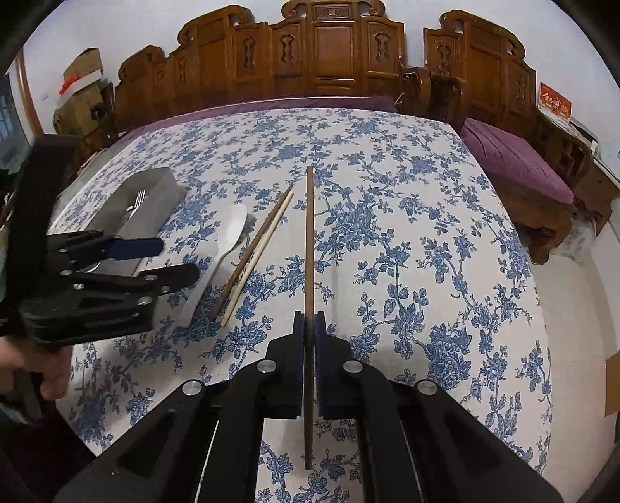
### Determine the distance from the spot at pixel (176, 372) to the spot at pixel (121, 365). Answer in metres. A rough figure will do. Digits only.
0.08

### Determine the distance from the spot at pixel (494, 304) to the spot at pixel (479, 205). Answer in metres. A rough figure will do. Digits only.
0.17

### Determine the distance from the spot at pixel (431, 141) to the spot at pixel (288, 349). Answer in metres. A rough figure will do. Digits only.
0.50

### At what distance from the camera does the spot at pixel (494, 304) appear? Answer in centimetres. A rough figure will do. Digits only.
19

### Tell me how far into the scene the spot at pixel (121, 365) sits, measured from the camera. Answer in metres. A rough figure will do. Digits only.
0.18

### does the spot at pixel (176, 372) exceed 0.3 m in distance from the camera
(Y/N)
N.

